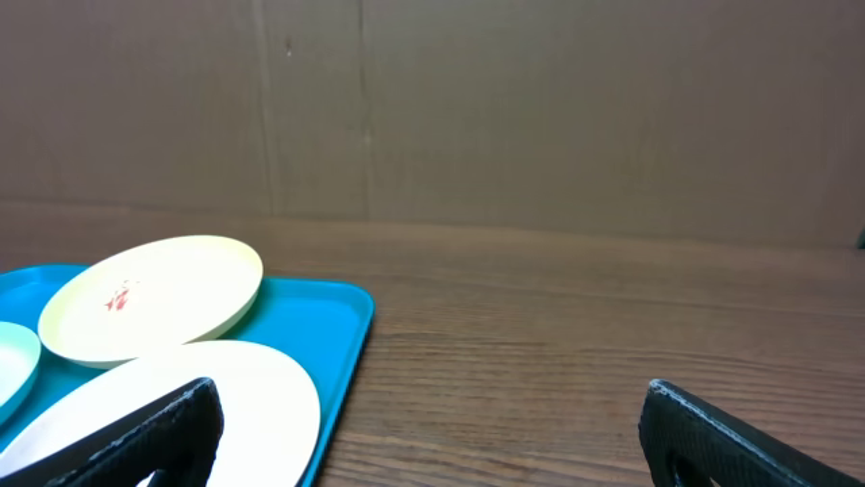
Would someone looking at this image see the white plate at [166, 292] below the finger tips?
No

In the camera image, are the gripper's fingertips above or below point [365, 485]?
Above

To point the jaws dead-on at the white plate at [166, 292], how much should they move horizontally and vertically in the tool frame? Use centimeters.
Left 27.1 centimetres, down 16.2 centimetres

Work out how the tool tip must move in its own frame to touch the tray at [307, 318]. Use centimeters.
Left 11.9 centimetres, down 17.1 centimetres, forward 28.1 centimetres

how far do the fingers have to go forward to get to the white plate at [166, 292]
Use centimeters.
31.1 centimetres

